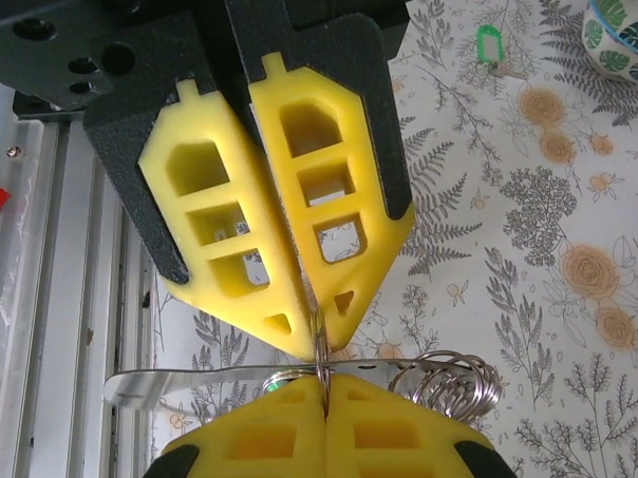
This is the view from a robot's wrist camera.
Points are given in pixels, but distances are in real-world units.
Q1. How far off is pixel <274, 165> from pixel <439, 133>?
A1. 286 mm

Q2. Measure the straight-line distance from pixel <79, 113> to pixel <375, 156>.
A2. 315 mm

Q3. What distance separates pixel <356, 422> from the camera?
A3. 70 mm

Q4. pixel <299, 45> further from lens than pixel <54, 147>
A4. no

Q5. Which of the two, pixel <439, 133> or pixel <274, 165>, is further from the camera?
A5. pixel <439, 133>

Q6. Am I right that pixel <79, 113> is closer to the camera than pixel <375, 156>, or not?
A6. no

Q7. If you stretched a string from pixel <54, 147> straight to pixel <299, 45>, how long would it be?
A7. 312 mm

